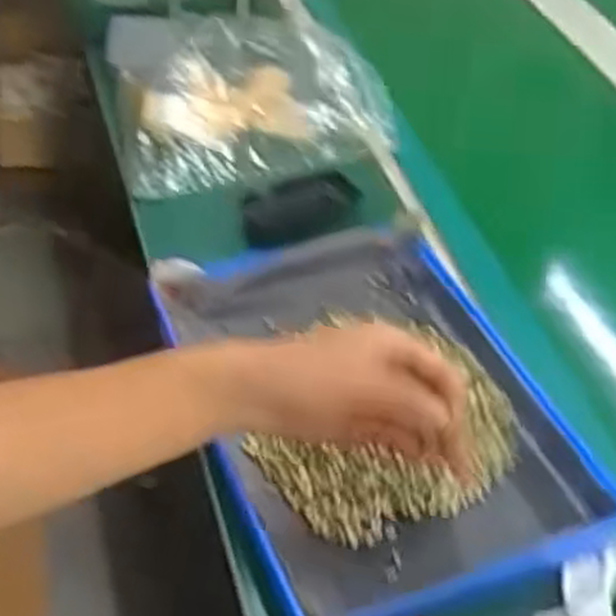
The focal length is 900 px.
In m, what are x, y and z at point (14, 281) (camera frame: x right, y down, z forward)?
(-0.585, -0.052, 1.802)

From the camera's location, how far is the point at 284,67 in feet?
3.115

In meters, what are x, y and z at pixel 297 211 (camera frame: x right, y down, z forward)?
(-0.010, -0.089, 0.829)

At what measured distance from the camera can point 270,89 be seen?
37.33 inches

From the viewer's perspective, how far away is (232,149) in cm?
87.6

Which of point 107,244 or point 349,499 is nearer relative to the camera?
point 349,499

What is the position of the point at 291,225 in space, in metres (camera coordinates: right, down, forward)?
(-0.014, -0.074, 0.814)

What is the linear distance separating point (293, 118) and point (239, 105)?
64mm

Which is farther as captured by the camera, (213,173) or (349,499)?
(213,173)

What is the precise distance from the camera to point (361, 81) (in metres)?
0.938

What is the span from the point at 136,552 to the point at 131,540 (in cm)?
1.8

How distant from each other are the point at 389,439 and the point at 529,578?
5.48 inches

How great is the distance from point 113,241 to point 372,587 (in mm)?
1205

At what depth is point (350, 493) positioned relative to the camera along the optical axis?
0.596m

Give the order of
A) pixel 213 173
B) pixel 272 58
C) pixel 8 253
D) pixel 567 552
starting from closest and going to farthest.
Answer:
pixel 567 552
pixel 213 173
pixel 272 58
pixel 8 253

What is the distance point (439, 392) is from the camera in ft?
1.639

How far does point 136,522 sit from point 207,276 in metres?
0.713

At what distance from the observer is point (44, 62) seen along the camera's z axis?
2042mm

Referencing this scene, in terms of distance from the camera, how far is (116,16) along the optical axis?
3.266ft

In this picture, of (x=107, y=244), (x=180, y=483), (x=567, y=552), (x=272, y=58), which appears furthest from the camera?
(x=107, y=244)

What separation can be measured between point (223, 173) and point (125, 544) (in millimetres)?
678

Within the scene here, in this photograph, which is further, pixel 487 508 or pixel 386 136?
pixel 386 136

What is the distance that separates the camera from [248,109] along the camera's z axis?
2.919 ft
